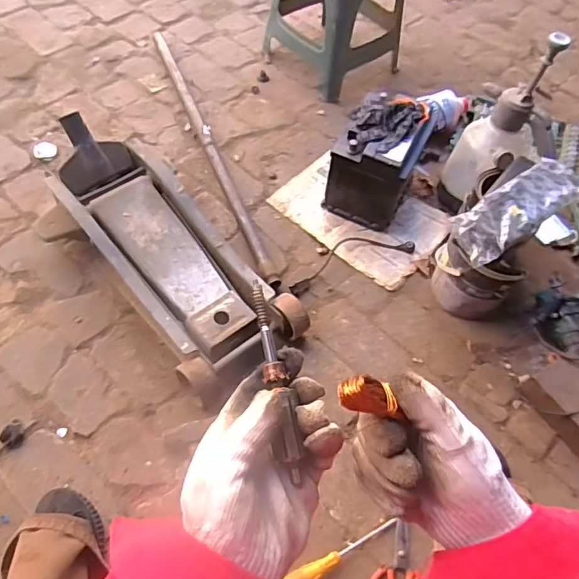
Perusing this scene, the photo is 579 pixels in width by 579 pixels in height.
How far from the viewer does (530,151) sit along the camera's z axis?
1142 millimetres

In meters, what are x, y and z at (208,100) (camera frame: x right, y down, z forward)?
(-0.207, -0.468, 1.322)

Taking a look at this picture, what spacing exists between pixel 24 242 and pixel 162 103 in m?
0.511

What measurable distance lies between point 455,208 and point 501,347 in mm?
359

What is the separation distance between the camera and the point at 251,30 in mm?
1505

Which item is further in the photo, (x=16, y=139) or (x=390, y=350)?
(x=16, y=139)

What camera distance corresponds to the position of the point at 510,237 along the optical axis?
888 mm

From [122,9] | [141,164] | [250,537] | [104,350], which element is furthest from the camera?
[122,9]

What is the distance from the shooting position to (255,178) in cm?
120.7

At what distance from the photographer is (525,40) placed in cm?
157.7

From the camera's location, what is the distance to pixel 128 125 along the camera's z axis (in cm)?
128.8

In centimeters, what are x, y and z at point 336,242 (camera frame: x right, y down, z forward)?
(10.5, -9.6, 112.1)

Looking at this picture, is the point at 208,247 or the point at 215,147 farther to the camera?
the point at 215,147

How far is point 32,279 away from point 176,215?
0.330m

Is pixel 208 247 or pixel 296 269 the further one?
pixel 296 269

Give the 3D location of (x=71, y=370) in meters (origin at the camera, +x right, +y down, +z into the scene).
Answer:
(-0.405, 0.154, 0.904)

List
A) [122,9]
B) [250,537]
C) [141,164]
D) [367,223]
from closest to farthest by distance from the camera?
[250,537] → [141,164] → [367,223] → [122,9]

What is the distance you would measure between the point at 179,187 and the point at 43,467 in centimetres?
57.8

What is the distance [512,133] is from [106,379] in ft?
3.119

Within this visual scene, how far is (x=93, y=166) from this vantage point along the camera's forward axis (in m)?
0.994

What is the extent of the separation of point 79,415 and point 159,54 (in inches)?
40.04

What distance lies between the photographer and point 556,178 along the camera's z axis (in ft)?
3.176

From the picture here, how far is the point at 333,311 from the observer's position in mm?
1031
